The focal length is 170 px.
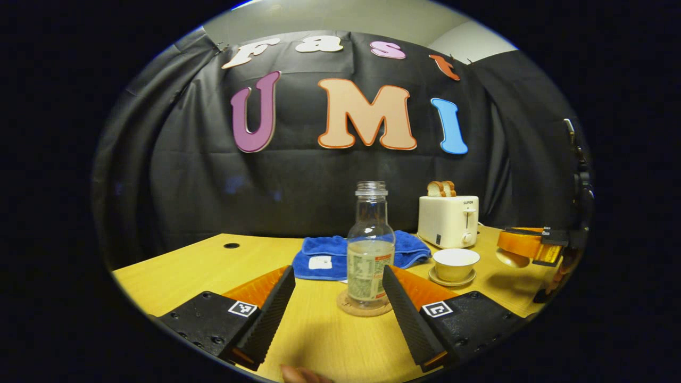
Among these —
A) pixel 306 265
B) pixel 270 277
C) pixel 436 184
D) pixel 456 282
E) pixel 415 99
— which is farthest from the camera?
pixel 415 99

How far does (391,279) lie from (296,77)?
709mm

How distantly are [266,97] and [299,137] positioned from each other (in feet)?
0.704

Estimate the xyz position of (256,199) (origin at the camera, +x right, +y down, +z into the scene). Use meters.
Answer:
(-0.285, 0.024, 0.530)

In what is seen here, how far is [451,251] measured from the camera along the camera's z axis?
0.839 feet

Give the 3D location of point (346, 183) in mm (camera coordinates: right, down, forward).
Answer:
(20, -33, 537)

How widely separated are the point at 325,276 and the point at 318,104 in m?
0.563

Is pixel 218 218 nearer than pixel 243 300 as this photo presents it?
No

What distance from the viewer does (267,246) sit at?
0.463 m

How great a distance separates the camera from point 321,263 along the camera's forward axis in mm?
346

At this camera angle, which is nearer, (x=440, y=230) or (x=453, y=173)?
(x=440, y=230)

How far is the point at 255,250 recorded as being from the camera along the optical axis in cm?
41.9

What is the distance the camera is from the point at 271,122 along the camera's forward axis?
47.6cm

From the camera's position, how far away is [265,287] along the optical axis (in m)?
0.095

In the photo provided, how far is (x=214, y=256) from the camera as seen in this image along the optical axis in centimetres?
33.2

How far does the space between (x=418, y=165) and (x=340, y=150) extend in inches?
11.34

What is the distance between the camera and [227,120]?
0.490 meters
